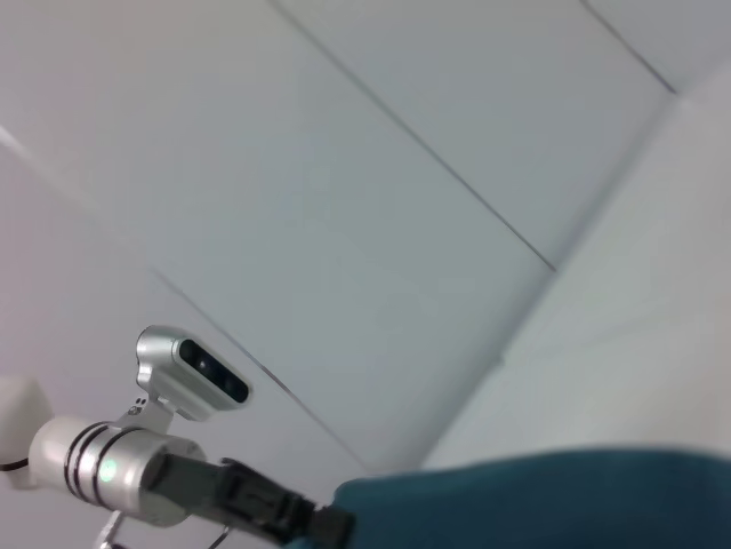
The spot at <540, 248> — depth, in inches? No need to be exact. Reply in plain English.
The estimated depth of the spot at <540, 248> from the camera is 40 in.

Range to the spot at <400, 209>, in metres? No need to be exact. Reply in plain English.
The distance between the lens and the spot at <400, 209> is 0.98 m.

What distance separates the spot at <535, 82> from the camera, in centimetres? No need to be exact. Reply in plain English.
The spot at <535, 82> is at a depth of 109 cm.

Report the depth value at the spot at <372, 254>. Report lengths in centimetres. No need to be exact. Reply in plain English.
Relative to the camera, the spot at <372, 254> sits at a depth of 95 cm.

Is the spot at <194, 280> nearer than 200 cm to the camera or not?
yes

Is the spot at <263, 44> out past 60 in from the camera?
no

